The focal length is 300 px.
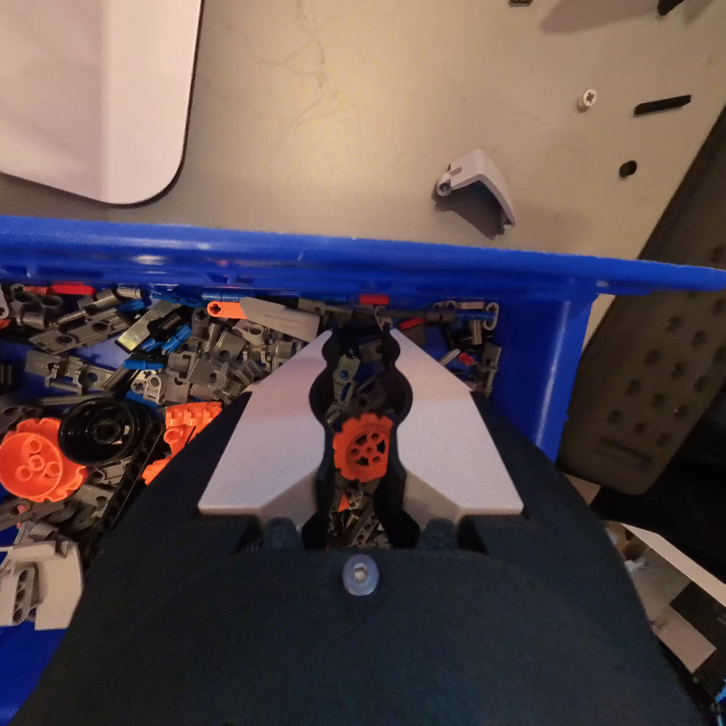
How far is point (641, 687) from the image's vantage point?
4.1 centimetres

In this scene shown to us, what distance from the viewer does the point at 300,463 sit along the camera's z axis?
72 millimetres

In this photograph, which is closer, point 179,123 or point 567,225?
point 179,123

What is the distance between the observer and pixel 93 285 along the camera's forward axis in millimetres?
137

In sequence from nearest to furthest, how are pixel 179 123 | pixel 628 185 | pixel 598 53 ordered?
pixel 179 123
pixel 598 53
pixel 628 185

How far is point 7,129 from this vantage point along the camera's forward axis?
122 millimetres

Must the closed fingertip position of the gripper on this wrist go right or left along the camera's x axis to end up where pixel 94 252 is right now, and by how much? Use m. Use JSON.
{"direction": "left", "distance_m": 0.053}

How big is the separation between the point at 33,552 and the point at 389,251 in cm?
20.7

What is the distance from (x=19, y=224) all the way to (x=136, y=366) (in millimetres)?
110

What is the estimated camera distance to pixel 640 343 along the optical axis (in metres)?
0.185

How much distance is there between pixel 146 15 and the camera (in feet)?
0.394

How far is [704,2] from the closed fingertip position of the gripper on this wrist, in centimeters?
24.6

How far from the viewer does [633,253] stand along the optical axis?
0.621 ft

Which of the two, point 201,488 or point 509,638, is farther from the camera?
point 201,488

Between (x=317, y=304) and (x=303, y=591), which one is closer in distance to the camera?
(x=303, y=591)

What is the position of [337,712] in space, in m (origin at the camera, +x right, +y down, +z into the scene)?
(-0.003, 0.042, 0.037)

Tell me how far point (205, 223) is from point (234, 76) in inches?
2.47

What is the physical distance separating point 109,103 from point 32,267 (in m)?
0.100

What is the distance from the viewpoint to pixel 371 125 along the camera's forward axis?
147 millimetres

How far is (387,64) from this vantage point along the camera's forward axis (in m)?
0.141

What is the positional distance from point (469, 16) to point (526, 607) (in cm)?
22.2

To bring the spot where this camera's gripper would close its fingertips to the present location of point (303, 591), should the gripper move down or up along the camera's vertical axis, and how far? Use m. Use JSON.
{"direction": "down", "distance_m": 0.051}

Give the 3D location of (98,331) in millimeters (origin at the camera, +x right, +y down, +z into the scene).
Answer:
(-121, -14, 140)

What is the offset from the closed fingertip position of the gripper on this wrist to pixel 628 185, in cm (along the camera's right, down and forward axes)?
(15.4, -8.7, 2.5)

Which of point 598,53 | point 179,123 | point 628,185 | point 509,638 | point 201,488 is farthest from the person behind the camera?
point 628,185

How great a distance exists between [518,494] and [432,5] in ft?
0.670

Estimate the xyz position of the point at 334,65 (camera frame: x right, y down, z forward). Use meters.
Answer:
(-0.013, -0.135, 0.138)
